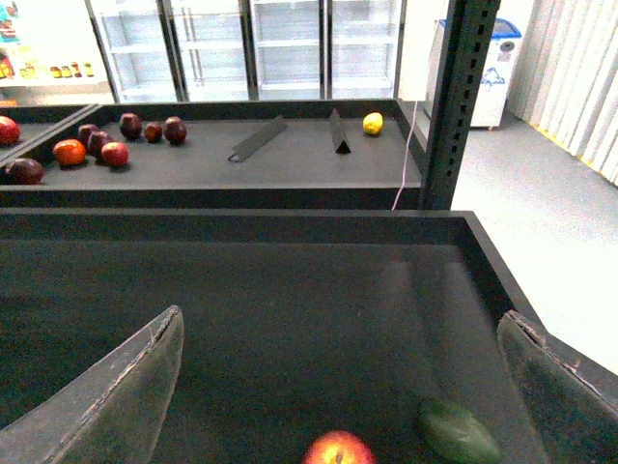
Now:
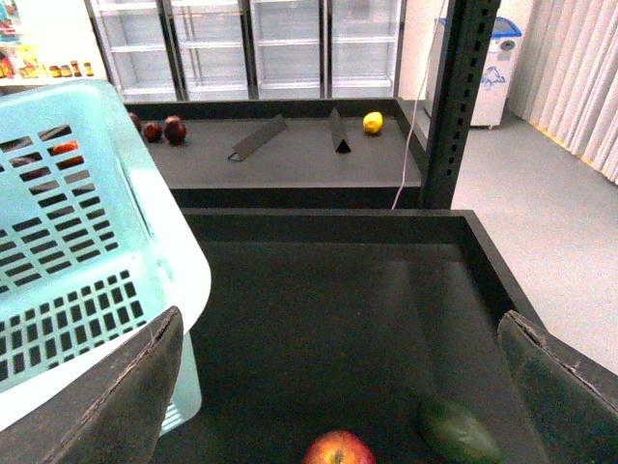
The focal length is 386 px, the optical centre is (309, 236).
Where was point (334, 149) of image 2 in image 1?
[334, 150]
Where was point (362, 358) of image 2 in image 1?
[362, 358]
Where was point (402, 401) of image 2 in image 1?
[402, 401]
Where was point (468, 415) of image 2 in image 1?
[468, 415]
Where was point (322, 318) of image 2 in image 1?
[322, 318]
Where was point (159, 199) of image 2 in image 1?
moved
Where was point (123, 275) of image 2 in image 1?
moved
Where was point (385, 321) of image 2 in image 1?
[386, 321]
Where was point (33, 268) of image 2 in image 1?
moved
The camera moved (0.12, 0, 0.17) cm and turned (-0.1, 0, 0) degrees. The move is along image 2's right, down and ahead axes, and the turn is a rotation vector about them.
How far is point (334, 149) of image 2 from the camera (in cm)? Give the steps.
In image 1: (334, 150)
Lens distortion: small
Corrected for the turn = (334, 150) rotated by (0.1, 0, 0) degrees = (334, 149)
Parallax in x = 334 - 334 = 0 px, too small to triangulate
Depth by eye ≈ 121.0 cm
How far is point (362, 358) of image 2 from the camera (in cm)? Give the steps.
In image 1: (362, 358)
Lens distortion: small
Corrected for the turn = (362, 358) rotated by (0.1, 0, 0) degrees = (362, 357)
Parallax in y = 357 - 358 = -1 px, too small to triangulate
Depth by eye ≈ 56.4 cm
